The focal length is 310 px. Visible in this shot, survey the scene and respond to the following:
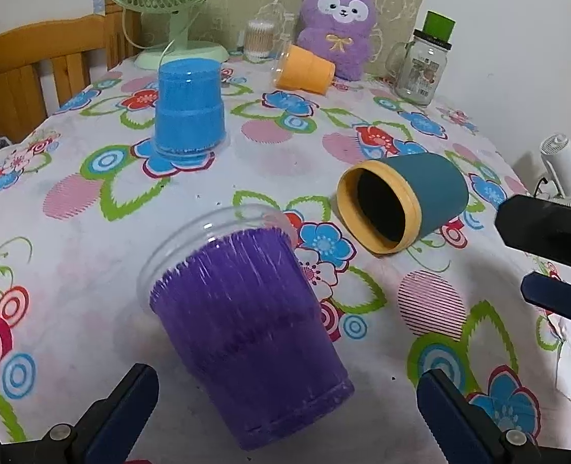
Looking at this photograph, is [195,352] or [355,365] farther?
[355,365]

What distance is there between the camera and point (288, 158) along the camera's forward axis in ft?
0.944

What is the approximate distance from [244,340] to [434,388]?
0.069m

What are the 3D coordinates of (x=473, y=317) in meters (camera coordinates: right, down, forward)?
(0.139, 0.058, 0.193)

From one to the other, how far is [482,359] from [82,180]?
0.344 metres

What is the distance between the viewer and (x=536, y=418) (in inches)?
5.44

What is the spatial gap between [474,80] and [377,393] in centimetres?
75.0

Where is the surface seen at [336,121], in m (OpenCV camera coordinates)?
(0.062, -0.137, 0.365)

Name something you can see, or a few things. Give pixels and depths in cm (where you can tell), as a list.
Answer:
- purple cup [252,334]: 10.3 cm
- cotton-swab jar [260,42]: 53.5 cm
- purple plush toy [339,24]: 46.2 cm
- orange cup [306,70]: 39.4 cm
- wooden chair [29,70]
- green lid [439,27]

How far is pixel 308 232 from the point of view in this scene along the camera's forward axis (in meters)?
0.223

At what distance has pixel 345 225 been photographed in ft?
0.767

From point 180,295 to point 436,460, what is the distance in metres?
0.155

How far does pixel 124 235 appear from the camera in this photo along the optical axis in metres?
0.195

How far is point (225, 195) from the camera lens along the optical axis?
237 millimetres

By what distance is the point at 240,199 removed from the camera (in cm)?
23.6

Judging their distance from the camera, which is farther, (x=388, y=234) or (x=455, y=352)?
(x=388, y=234)

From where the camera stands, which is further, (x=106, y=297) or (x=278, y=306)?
(x=106, y=297)

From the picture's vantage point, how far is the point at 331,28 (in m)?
0.469
